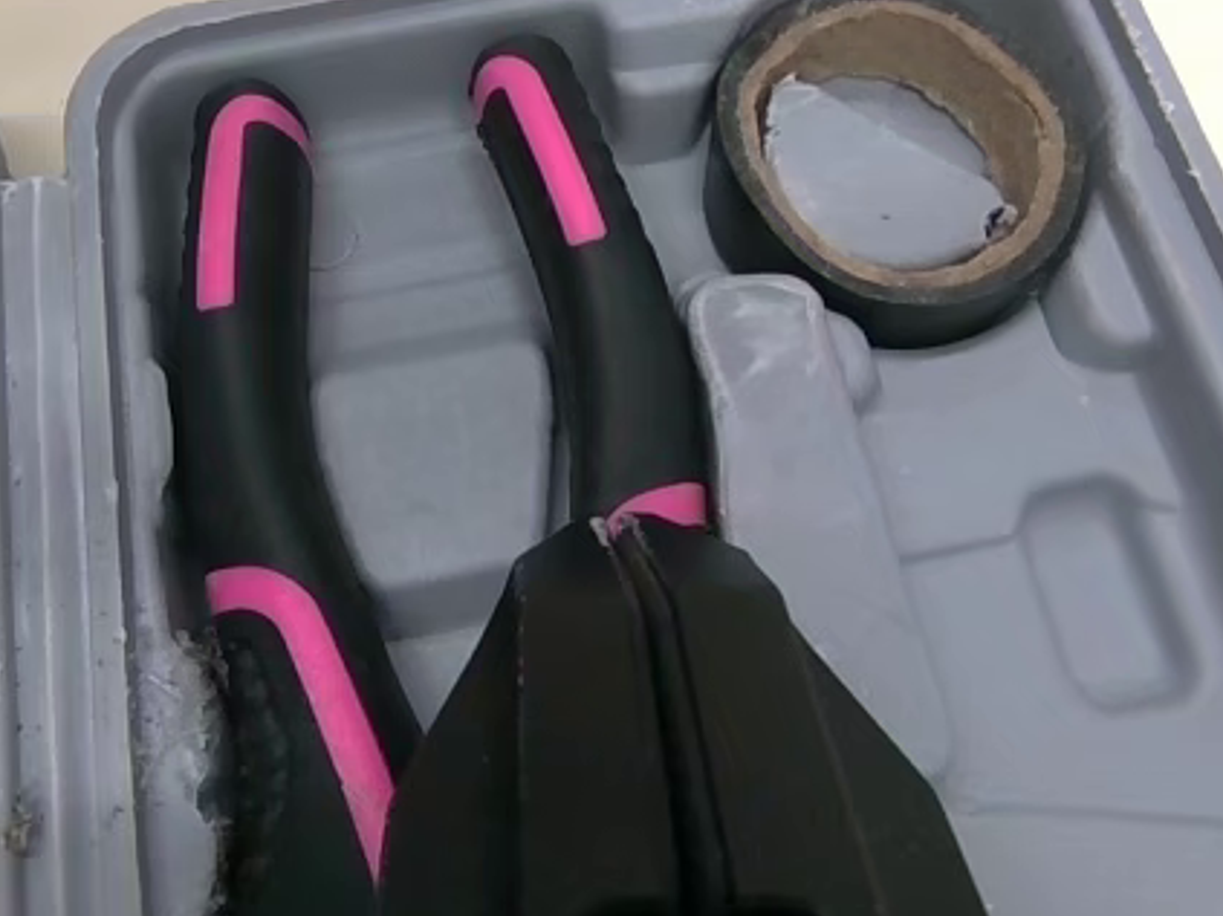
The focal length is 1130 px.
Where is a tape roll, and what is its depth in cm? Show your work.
Location: (906, 39)
Opposite edges: (722, 74), (1062, 254)
Apparent size = sqrt((1062 - 722)**2 + (254 - 74)**2) = 385 px
True size ~ 4.1 cm
Distance from the camera = focal length * true size / apparent size = 1130 * 4.1 / 385 = 12.0 cm
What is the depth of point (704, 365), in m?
0.113
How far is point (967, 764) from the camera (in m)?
0.106
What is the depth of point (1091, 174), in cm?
12.0
